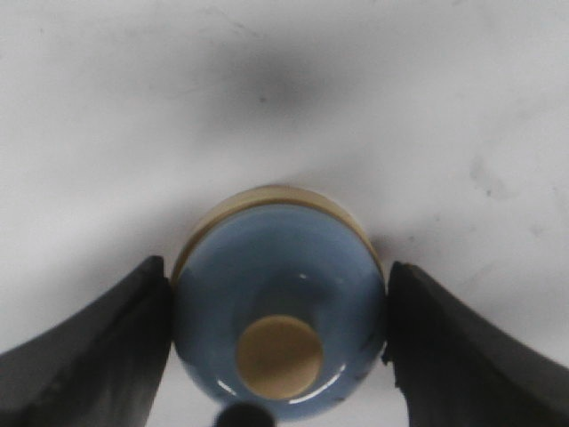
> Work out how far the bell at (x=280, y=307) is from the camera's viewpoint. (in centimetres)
9.8
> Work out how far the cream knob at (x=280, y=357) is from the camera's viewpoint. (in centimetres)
9.3
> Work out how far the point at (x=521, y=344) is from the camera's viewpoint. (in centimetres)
7.9
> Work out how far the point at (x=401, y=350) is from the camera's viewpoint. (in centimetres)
10.7
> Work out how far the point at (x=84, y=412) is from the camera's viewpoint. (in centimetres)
7.1
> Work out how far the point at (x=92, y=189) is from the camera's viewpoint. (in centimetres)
12.9
